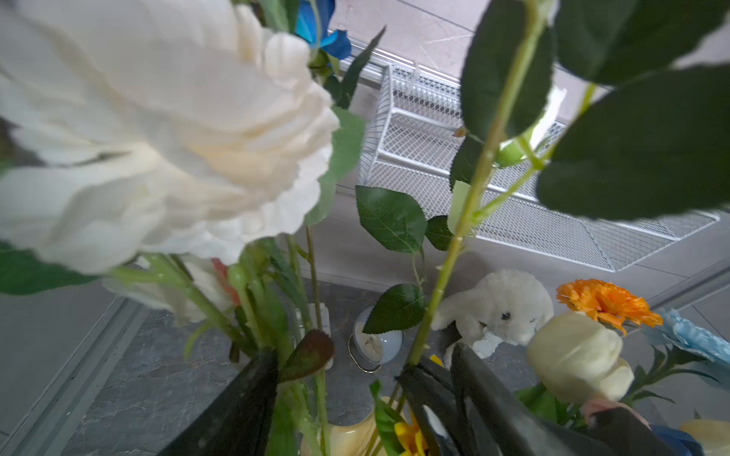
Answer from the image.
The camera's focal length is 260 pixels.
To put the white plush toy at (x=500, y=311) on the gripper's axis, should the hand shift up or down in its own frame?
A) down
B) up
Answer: A) down
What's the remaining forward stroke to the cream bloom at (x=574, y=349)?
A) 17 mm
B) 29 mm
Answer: B) 29 mm
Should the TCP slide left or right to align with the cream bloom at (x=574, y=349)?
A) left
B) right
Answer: B) right
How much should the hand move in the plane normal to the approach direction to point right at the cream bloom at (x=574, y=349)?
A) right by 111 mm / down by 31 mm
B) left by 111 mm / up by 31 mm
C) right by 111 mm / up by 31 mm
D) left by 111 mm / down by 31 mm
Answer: A) right by 111 mm / down by 31 mm
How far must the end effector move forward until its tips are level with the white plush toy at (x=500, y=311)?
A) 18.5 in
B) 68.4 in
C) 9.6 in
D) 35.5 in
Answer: C) 9.6 in
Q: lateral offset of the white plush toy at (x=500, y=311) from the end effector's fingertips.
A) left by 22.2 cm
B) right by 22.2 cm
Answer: B) right by 22.2 cm
